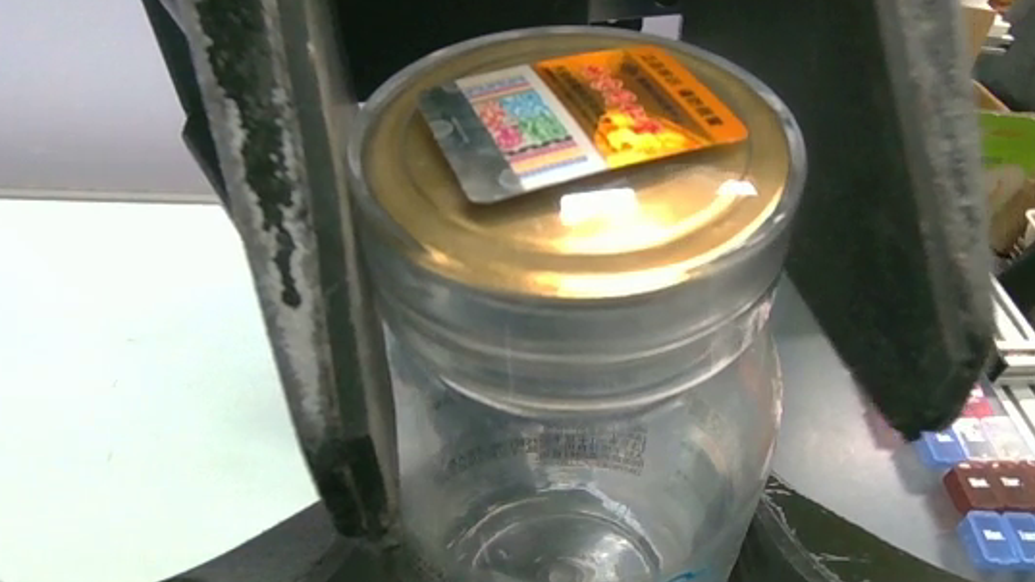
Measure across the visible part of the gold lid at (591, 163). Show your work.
Real span ≈ 3.9 cm
Endpoints: (361, 163), (791, 163)
Apparent span = 791 - 361 = 430 px
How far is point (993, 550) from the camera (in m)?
0.54
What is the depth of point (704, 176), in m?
0.07
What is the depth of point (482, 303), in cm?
6.3
